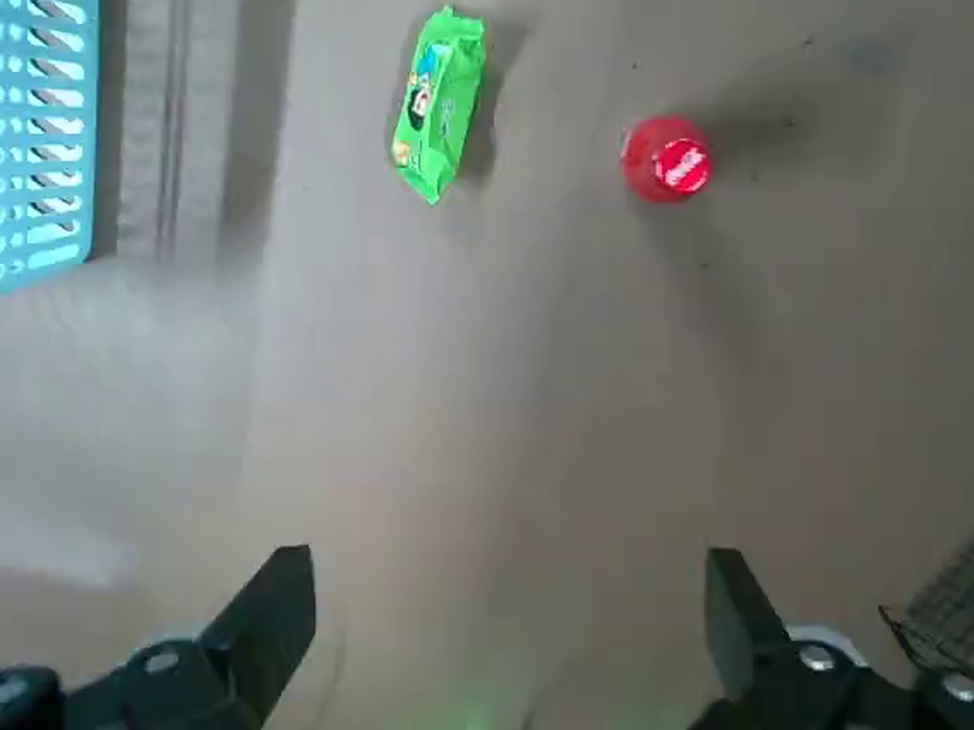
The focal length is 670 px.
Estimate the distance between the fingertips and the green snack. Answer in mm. about 365mm
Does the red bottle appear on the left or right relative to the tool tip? right
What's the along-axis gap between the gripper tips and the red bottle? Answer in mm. about 176mm
